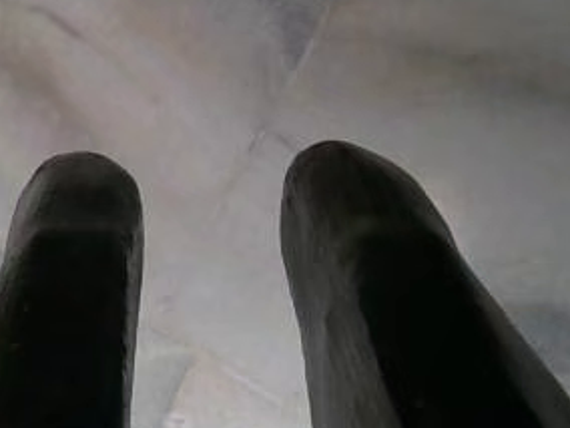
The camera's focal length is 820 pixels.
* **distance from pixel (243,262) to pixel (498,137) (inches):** 8.6
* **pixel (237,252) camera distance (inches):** 26.1
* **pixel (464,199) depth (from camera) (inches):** 26.0
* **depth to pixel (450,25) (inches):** 25.8
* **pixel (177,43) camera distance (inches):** 25.9
